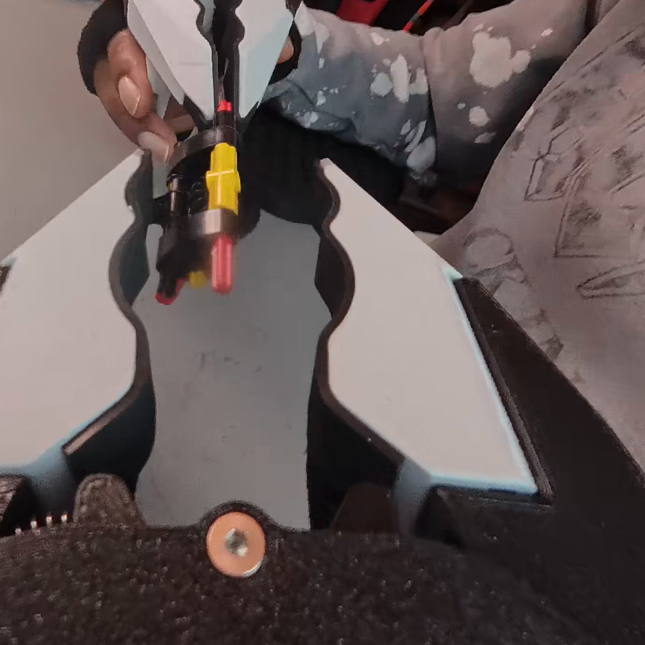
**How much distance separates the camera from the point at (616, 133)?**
~260 mm.

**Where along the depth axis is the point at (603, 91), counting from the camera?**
~277 mm.

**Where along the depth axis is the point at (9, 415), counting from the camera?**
~66 mm.

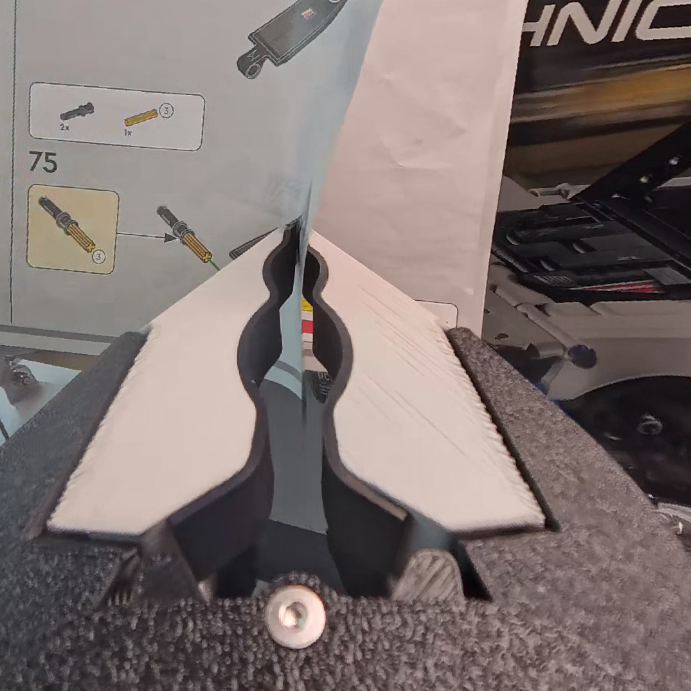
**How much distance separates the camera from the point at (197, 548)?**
~70 mm.

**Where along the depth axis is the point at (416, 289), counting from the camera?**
~164 mm.

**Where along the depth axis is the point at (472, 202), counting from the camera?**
~158 mm.

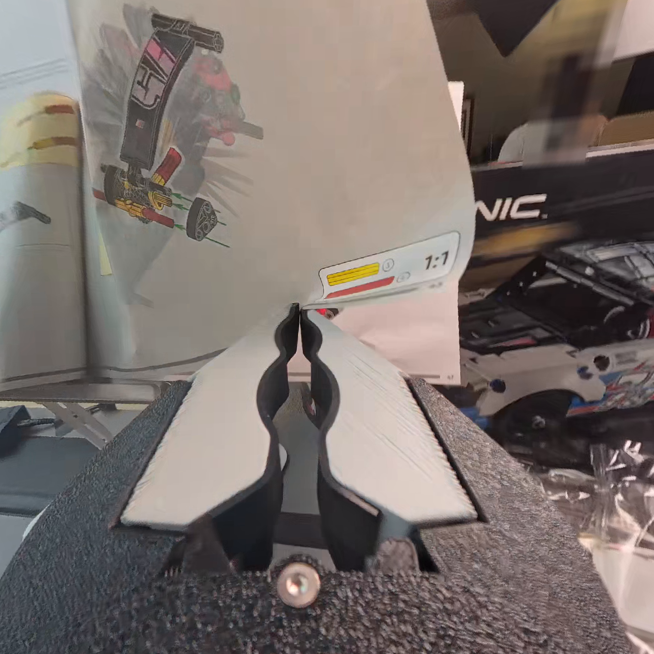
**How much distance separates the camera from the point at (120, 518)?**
~60 mm.

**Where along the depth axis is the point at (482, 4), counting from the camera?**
~290 mm.

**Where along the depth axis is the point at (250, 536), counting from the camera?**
~70 mm.

